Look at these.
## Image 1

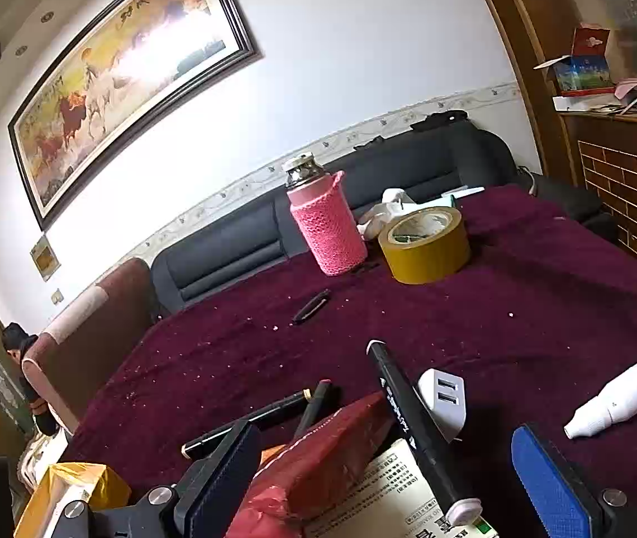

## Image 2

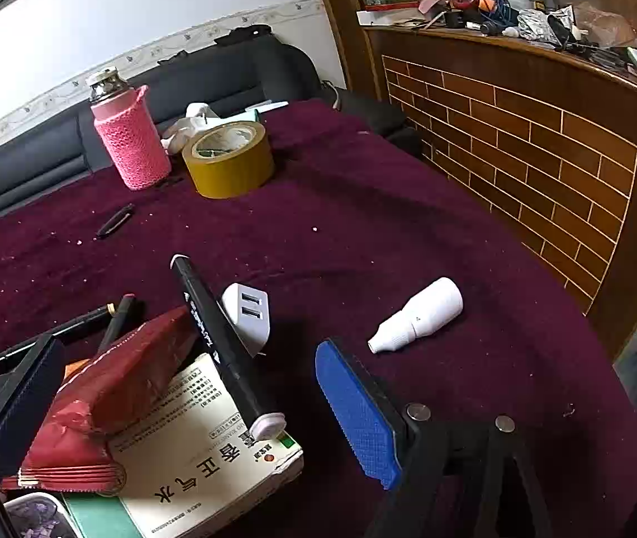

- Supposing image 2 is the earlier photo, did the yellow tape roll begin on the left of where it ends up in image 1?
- yes
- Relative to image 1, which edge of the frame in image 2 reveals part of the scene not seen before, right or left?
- right
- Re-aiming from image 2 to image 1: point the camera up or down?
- up
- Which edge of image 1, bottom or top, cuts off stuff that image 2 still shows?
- bottom
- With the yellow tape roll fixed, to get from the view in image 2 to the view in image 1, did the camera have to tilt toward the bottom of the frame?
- no
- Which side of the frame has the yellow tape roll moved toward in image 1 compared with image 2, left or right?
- right
